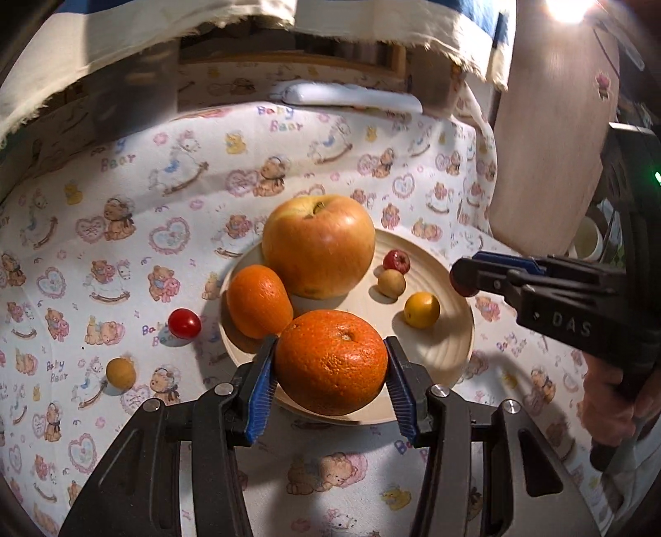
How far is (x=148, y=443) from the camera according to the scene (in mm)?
44

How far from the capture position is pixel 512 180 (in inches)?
12.04

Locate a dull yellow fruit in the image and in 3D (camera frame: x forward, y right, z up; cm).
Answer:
[120, 373], at (12.1, -14.3, -6.7)

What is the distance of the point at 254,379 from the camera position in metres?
0.080

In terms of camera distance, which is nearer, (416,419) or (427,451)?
(416,419)

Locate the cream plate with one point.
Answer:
(450,351)

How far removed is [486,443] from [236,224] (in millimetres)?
219

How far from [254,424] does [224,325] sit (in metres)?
0.098

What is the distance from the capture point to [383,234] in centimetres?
25.0

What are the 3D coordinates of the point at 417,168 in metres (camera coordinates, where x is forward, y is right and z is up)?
(0.285, 0.111, 0.135)

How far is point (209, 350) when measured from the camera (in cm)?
16.5

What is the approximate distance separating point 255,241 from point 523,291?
0.687ft

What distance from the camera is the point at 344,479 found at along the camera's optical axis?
0.110 m

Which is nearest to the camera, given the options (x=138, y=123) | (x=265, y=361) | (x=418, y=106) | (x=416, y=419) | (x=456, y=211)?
(x=416, y=419)

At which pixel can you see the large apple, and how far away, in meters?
(317,246), 0.156 meters

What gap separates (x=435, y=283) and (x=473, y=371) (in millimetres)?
87

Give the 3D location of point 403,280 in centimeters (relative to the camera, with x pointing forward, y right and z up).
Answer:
(20.5, 6.1, -0.4)

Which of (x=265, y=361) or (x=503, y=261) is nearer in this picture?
(x=265, y=361)

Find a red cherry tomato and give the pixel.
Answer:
(184,323)

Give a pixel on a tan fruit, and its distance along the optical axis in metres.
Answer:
(391, 283), 0.201 metres

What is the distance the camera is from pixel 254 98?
204 mm

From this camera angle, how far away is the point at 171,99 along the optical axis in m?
0.134

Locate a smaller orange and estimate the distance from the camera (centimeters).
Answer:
(257, 302), 14.7 centimeters
